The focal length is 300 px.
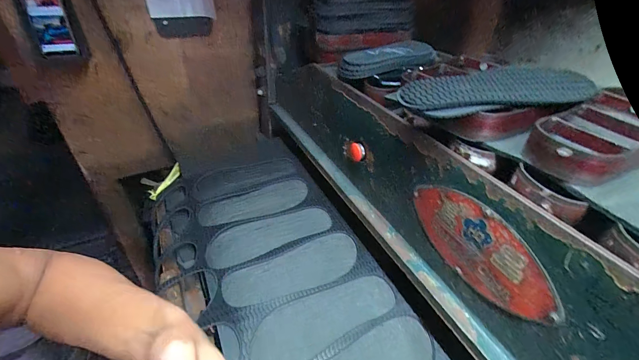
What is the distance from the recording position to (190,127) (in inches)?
45.33

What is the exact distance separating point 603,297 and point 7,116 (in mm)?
1375

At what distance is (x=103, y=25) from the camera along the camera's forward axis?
798 mm

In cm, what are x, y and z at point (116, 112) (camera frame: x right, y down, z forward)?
(-62.6, -20.9, 92.5)

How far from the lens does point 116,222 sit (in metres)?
1.177

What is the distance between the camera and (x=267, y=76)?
989mm

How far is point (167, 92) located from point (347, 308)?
938 mm

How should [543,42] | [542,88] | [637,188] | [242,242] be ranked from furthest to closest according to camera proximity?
[543,42], [242,242], [542,88], [637,188]

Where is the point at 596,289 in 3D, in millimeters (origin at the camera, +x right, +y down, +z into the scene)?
(268, 106, 291)

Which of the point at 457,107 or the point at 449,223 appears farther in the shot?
the point at 449,223

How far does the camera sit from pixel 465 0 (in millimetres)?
907

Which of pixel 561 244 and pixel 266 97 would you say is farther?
pixel 266 97

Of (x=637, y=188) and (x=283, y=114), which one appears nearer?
(x=637, y=188)

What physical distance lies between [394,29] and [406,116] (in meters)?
0.392

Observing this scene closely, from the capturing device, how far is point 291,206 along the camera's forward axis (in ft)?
2.533

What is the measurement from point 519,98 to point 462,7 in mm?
733

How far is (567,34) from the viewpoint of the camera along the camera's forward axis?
1136 mm

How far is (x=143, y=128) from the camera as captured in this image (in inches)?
38.95

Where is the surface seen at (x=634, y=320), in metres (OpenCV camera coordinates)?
(0.283, 0.127, 0.270)

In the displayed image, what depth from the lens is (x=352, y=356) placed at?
0.494 metres

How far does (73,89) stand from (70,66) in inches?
2.70

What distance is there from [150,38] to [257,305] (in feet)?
2.752

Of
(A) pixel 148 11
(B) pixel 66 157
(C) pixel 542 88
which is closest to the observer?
(C) pixel 542 88
